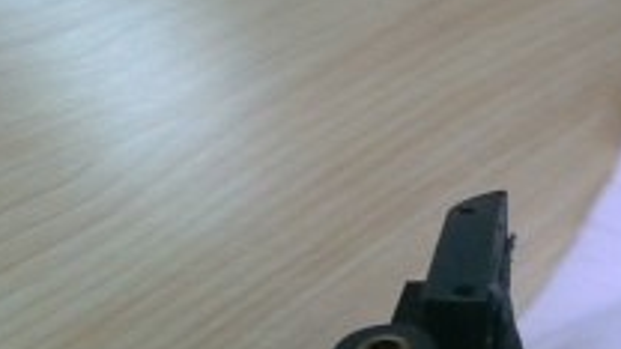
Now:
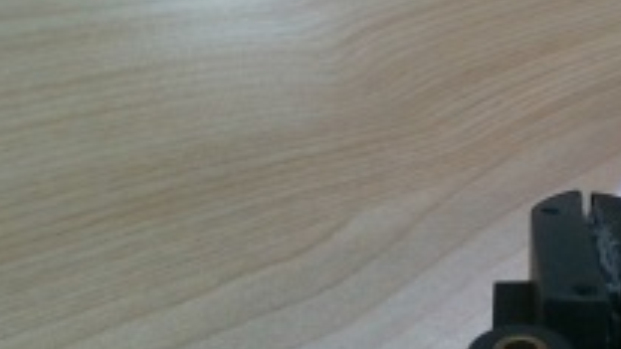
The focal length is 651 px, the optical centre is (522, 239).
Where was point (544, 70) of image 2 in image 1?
[271, 27]
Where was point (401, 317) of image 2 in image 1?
[149, 206]
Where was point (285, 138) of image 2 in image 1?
[51, 114]
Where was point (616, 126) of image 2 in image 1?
[333, 50]
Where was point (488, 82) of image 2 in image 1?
[222, 44]
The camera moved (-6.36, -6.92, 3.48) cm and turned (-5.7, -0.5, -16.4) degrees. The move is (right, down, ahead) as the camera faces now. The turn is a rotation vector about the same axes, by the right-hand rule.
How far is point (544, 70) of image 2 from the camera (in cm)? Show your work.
In image 1: (271, 27)
Lens distortion: small
Corrected for the turn = (271, 27) rotated by (5.7, 0.5, 16.4) degrees = (349, -111)
Disparity in x = 349 − 544 = -195 px
Pixels from centre = 349 − 522 = -173 px
Depth = (focal length × move right − pixels from centre × move ahead) ÷ disparity = (651 × (-6.36) − (-173) × 3.48) ÷ (-195) = (-4140.36 − (-602.04)) ÷ (-195) = -3538.32 ÷ (-195) = 18.1 cm
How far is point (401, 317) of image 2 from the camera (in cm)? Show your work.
In image 1: (149, 206)
Lens distortion: small
Corrected for the turn = (149, 206) rotated by (5.7, 0.5, 16.4) degrees = (184, 37)
Disparity in y = 37 − 317 = -280 px
Pixels from centre = 37 − 239 = -202 px
Depth = (focal length × move down − pixels from centre × move ahead) ÷ disparity = (651 × (-6.92) − (-202) × 3.48) ÷ (-280) = (-4504.92 − (-702.96)) ÷ (-280) = -3801.96 ÷ (-280) = 13.6 cm
